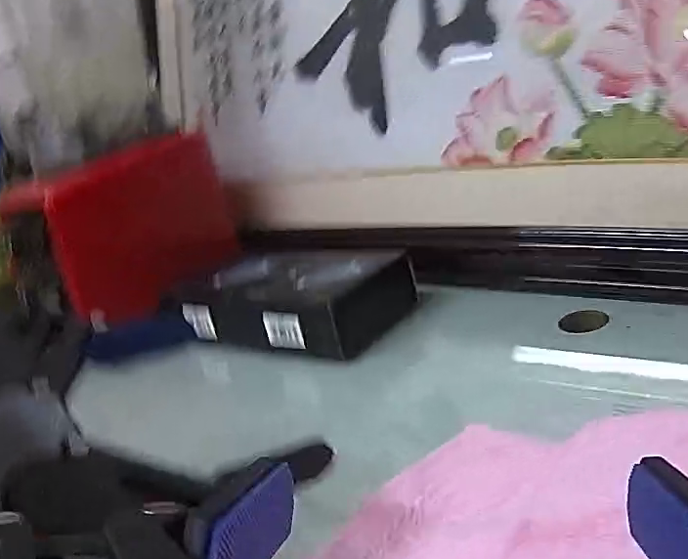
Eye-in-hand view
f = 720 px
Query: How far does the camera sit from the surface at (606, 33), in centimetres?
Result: The depth is 45.1 centimetres.
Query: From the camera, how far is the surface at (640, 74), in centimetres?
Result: Depth: 44.0 centimetres.
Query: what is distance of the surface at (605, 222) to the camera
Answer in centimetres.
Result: The camera is 48.5 centimetres from the surface at (605, 222).
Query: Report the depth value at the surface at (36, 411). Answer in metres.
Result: Roughly 0.261 metres from the viewpoint.
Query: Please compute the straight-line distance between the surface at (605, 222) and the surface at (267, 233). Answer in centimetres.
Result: The distance is about 38.5 centimetres.
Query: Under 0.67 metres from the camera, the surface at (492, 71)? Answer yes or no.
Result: Yes
